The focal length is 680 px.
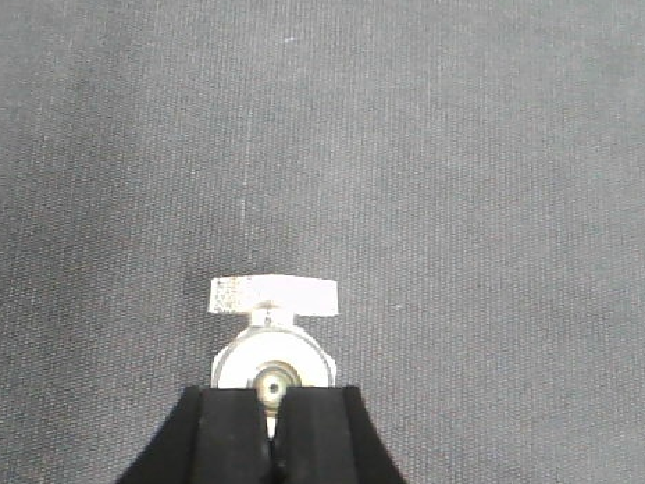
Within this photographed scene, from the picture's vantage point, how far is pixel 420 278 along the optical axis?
28.8 centimetres

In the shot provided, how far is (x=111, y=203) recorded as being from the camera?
28.5 centimetres

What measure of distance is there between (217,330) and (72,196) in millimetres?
85

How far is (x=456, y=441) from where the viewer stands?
273 mm

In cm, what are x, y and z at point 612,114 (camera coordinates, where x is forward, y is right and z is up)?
(31.5, 12.5, 5.5)

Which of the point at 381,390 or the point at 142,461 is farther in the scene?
the point at 381,390

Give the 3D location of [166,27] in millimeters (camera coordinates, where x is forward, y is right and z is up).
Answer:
(308, -71, 97)

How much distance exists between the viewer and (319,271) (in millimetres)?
282

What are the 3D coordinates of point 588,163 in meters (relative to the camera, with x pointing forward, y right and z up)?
(0.309, 0.113, 0.034)

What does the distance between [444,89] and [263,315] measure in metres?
0.15

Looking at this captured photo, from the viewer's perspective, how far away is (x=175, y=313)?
0.902 feet

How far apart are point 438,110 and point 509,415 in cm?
13.0

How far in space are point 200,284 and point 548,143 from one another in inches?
6.33

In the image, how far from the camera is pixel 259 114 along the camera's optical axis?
0.30 metres

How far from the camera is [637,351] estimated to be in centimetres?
29.2

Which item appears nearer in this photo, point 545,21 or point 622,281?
point 622,281

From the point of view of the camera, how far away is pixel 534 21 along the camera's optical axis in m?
0.32

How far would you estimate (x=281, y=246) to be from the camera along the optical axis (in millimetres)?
284

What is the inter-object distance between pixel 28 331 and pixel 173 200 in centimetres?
7.9

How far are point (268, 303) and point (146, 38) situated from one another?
0.15 meters

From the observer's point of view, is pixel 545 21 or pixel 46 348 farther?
pixel 545 21

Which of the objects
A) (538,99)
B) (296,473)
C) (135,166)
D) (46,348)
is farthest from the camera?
(538,99)

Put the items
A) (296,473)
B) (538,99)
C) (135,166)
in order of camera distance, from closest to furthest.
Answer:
(296,473) < (135,166) < (538,99)
